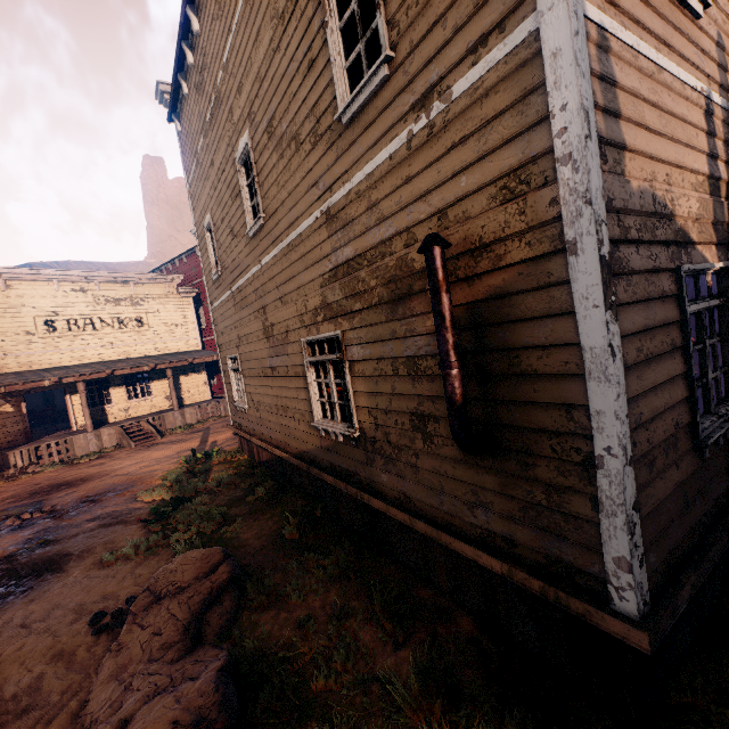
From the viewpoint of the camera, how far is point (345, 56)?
418 centimetres

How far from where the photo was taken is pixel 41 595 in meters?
5.79

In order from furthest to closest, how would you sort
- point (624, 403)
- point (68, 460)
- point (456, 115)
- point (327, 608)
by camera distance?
point (68, 460)
point (327, 608)
point (456, 115)
point (624, 403)

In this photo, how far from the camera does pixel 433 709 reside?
9.99 feet

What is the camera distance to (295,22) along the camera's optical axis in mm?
4758

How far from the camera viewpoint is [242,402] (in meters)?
10.8

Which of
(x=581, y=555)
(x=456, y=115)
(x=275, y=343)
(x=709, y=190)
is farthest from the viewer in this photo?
(x=275, y=343)

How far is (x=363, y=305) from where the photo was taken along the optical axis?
4.55 m

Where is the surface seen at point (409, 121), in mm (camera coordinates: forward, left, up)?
(3410, -421, 2275)

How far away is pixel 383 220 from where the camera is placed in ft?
13.0

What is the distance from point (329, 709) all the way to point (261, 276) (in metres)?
6.77

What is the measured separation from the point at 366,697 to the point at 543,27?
17.3 feet

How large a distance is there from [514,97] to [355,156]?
2.05 meters

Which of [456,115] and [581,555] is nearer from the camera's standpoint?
[581,555]

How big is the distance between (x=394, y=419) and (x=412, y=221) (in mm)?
2241

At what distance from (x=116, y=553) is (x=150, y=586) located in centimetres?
254

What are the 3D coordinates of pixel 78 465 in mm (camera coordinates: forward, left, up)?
(14867, 11685, -4112)

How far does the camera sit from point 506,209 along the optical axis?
8.97ft

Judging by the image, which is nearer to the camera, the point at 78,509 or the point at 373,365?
the point at 373,365

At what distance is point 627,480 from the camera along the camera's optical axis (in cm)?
239

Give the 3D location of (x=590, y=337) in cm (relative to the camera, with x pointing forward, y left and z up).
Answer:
(238, -148, 17)

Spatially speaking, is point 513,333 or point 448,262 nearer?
point 513,333

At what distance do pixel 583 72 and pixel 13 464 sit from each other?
68.5 ft
